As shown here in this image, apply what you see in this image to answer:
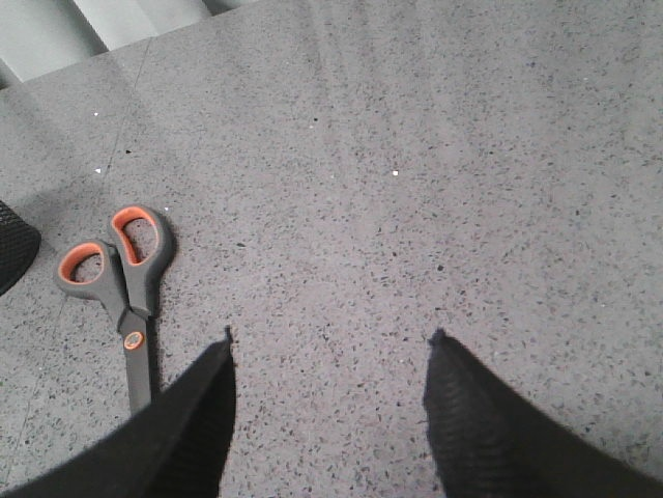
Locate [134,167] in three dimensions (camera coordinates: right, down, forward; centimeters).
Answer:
(-16.7, -5.9, 42.2)

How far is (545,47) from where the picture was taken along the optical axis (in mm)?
362

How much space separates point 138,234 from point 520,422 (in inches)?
12.86

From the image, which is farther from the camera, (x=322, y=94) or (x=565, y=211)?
(x=322, y=94)

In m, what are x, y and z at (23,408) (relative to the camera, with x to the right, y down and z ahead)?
(-0.174, 0.095, 0.286)

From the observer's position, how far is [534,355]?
0.220 meters

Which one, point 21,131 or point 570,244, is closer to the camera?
point 570,244

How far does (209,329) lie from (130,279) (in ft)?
0.228

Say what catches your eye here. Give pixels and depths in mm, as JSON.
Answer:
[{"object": "bin", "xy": [12, 244], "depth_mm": 367}]

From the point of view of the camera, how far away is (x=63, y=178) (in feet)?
1.453

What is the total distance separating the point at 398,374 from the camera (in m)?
0.233

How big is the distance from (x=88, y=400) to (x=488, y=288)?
219mm

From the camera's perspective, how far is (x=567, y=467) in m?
0.067

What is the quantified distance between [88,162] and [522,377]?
398 millimetres

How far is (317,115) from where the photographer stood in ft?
1.290

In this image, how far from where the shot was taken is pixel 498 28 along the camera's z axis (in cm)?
39.6

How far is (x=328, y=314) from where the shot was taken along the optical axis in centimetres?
26.6

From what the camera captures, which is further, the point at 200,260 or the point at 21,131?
the point at 21,131
